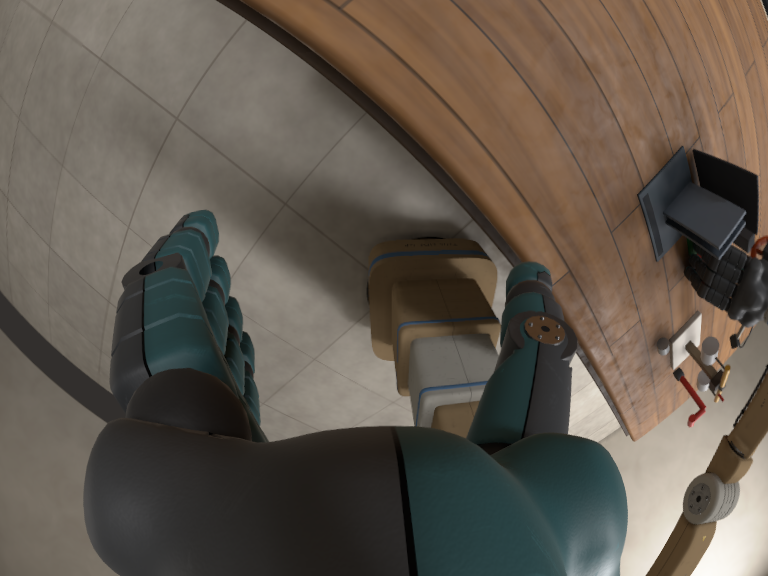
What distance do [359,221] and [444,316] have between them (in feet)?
1.706

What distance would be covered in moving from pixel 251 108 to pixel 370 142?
467 millimetres

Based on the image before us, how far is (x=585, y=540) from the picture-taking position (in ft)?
0.096

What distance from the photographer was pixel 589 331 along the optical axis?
46.5cm

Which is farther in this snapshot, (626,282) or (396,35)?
(626,282)

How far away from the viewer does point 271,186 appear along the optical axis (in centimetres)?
108.4

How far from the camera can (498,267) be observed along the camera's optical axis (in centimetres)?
134.0

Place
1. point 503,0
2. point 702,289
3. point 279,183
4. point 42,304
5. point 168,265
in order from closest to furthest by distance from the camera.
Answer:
point 168,265, point 503,0, point 702,289, point 279,183, point 42,304

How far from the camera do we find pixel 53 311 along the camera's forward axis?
1.314 m

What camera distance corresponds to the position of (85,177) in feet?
3.010

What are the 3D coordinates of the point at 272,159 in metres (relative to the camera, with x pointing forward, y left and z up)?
(1.027, 0.419, 0.483)

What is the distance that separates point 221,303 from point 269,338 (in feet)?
4.859

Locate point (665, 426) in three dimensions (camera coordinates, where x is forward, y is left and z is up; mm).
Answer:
(2151, -3186, -1568)

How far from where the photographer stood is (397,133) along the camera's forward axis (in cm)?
33.1

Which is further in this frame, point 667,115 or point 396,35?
point 667,115

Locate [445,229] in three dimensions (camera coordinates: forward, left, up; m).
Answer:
(1.228, -0.253, 0.241)

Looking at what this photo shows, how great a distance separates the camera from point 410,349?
36.82 inches

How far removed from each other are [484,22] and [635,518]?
408.0 cm

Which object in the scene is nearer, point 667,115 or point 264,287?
point 667,115

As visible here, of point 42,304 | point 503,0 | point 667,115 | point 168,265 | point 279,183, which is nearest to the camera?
point 168,265

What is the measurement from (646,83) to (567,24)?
0.149m

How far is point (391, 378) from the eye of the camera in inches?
67.06

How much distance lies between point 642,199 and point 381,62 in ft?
1.322
